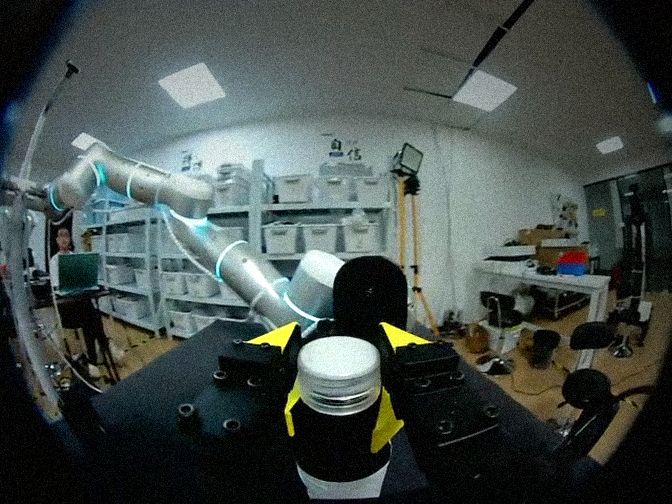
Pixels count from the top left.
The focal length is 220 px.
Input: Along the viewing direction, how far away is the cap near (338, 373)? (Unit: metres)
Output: Close to 0.083 metres.
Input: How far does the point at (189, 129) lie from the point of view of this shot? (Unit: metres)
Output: The point at (189, 129) sits about 2.122 metres away.
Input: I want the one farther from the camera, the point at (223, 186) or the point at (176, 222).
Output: I think the point at (223, 186).
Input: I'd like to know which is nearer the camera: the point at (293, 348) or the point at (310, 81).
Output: The point at (293, 348) is the nearer one.
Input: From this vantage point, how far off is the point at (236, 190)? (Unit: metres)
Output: The camera is 1.742 metres from the point at (236, 190).
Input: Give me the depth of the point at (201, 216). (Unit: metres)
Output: 0.423 metres, roughly.
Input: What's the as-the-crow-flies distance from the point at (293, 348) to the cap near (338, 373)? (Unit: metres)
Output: Roughly 0.026 metres in a straight line.
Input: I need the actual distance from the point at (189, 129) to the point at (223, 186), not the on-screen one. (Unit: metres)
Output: I get 1.546 metres.
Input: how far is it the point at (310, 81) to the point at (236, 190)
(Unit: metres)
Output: approx 1.294 metres
